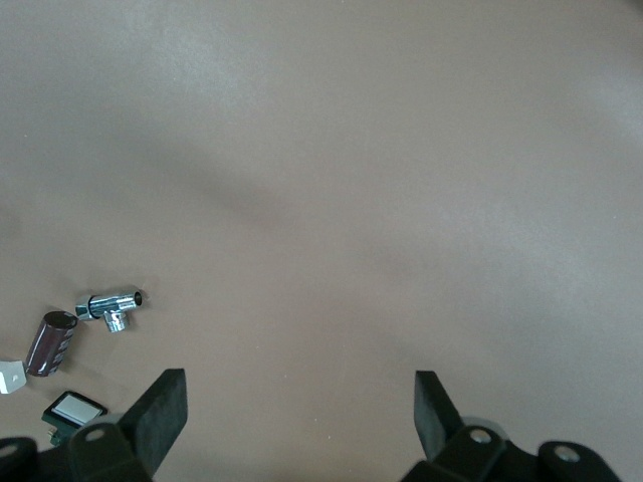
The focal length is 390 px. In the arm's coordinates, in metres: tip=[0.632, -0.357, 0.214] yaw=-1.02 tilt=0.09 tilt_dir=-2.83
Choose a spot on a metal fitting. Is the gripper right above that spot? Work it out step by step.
Metal fitting: pixel (111, 306)
Going straight down, the gripper lands at: (318, 270)
Offset right in the picture ≈ -0.201 m
Offset up in the picture ≈ -0.031 m
Picture right, in the arm's axes = (cos(yaw), sin(yaw)) = (cos(-1.02), sin(-1.02)) = (0.523, -0.852)
Picture up, in the arm's axes = (-sin(yaw), cos(yaw)) = (0.852, 0.523)
Move = offset right × picture right + offset up × picture up = -0.201 × (0.523, -0.852) + (-0.031) × (0.852, 0.523) = (-0.132, 0.155) m
Target = tip + move = (0.632, -0.357) + (-0.132, 0.155) = (0.500, -0.202) m
Length of the move = √((-0.132)² + 0.155²) = 0.204 m
Lined up (within 0.02 m)? 0.204 ≥ 0.02, so no
